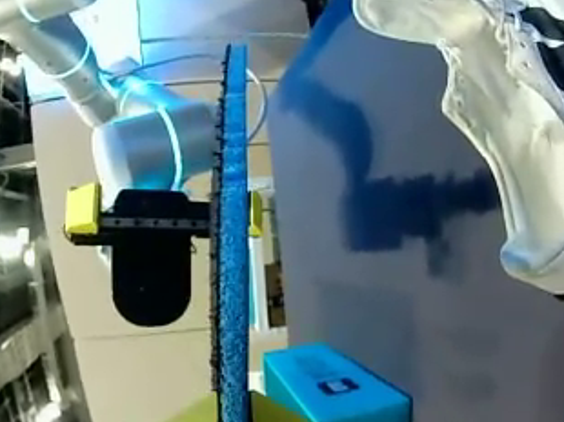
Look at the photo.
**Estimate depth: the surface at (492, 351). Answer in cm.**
32.6

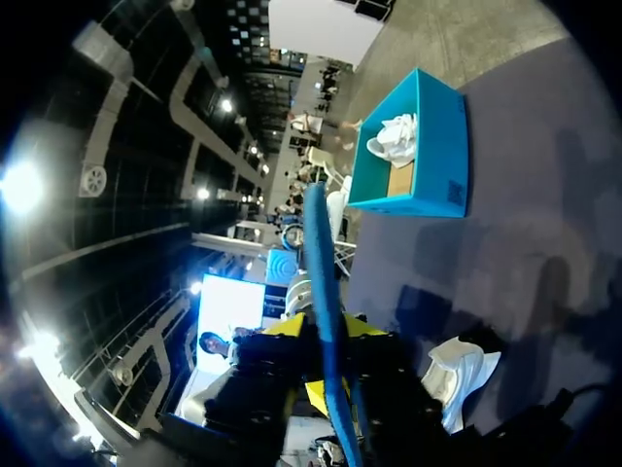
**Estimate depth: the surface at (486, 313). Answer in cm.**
24.5

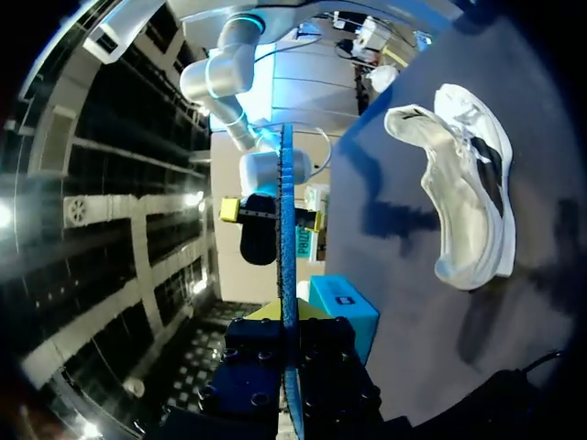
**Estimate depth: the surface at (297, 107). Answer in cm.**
206.4

